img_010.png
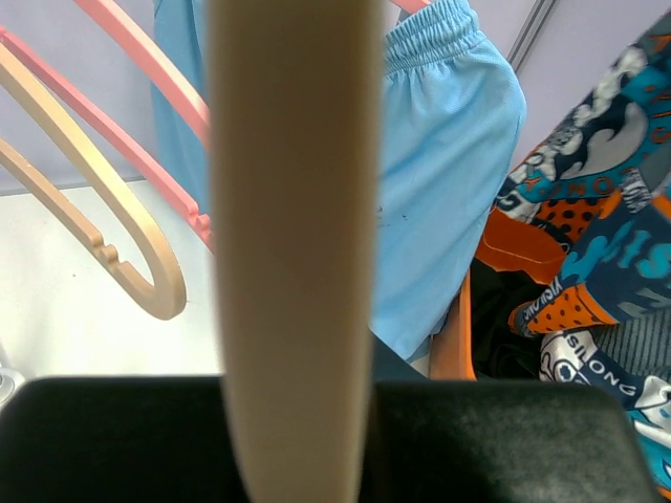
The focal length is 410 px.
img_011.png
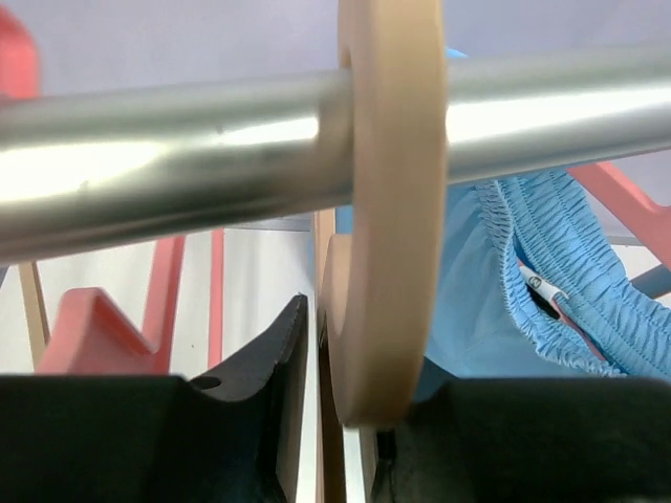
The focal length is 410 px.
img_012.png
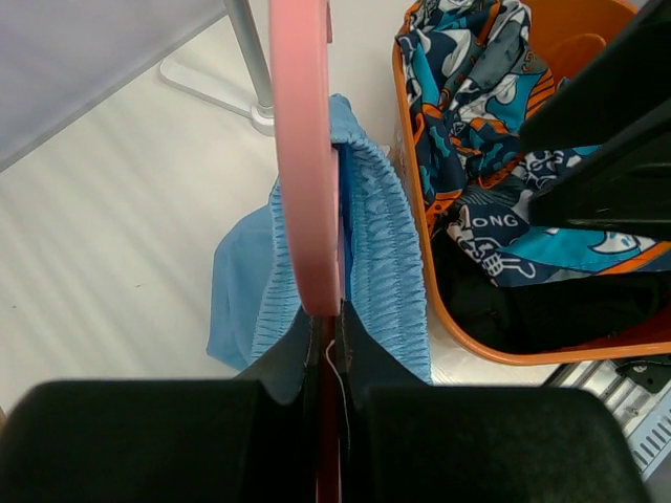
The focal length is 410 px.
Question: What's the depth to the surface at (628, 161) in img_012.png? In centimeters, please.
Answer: 12.9 cm

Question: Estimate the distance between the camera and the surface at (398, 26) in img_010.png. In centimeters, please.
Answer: 32.8 cm

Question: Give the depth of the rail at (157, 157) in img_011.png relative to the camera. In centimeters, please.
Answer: 5.3 cm

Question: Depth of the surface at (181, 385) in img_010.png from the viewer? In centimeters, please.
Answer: 4.0 cm

